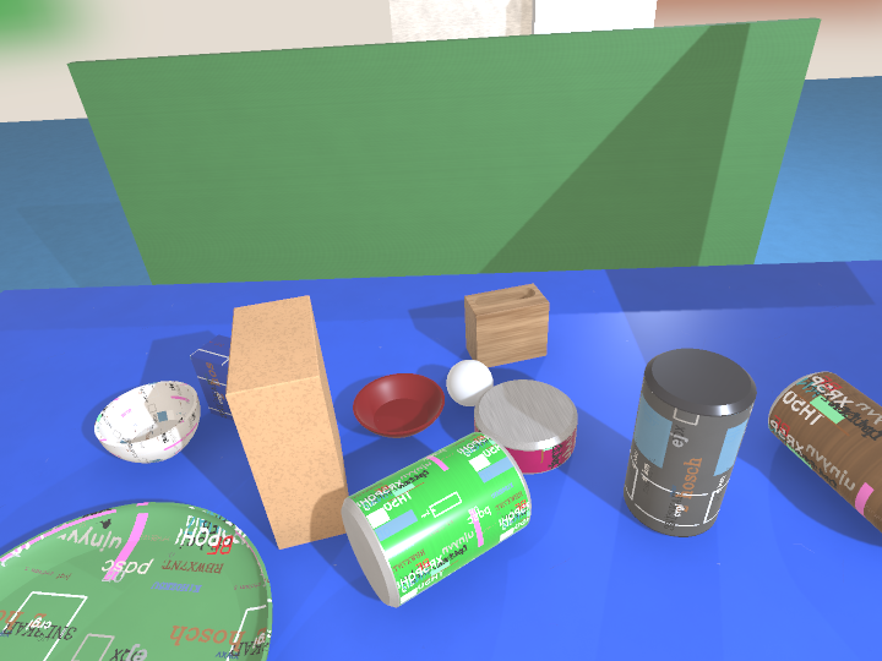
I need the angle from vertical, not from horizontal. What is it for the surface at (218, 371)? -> ~1°
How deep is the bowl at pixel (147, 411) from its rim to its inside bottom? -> ~3.3cm
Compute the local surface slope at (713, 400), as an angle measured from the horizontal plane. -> ~3°
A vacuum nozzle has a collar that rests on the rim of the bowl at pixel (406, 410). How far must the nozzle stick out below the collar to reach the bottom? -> ~1.8cm
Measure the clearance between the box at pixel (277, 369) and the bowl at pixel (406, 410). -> ~1.6cm
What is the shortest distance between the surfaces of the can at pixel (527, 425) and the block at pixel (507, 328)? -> ~6.3cm
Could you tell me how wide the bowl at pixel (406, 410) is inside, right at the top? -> ~7.6cm
